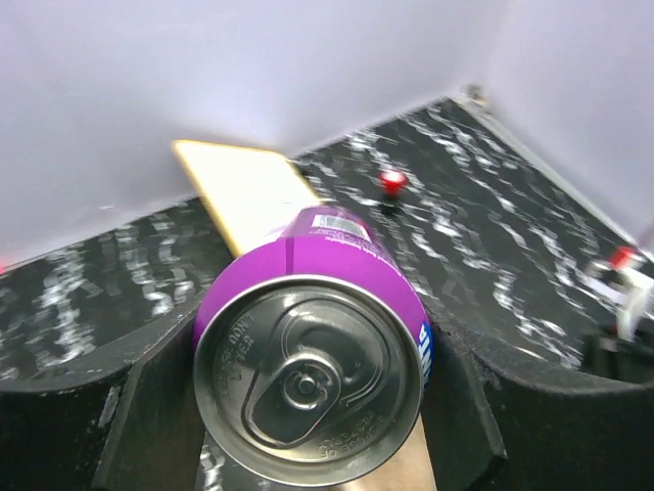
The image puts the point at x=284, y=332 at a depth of 95 mm.
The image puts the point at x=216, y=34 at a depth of 572 mm.
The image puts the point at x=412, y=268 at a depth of 631 mm.
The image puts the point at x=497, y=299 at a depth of 593 mm.
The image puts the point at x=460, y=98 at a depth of 869 mm.
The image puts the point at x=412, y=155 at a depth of 774 mm.
